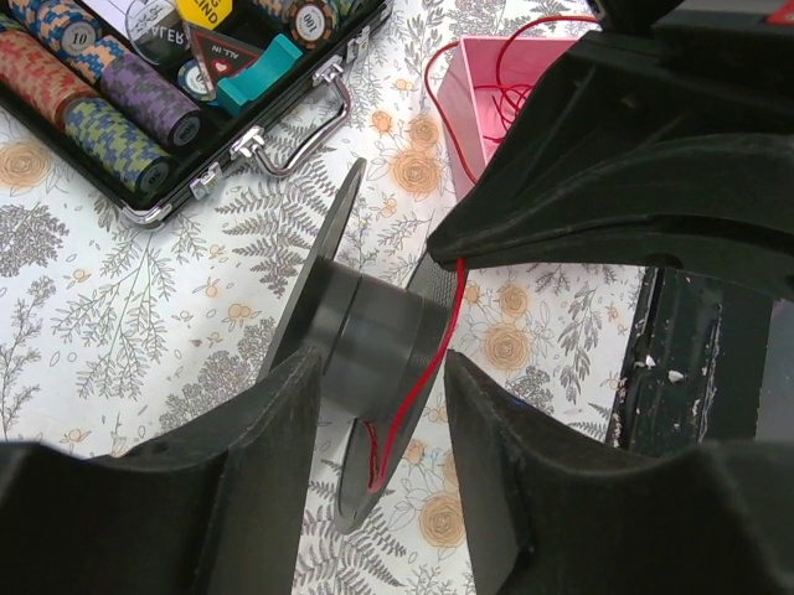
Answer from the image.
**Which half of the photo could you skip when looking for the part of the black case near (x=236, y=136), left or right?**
right

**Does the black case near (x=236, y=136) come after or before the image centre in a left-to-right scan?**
before

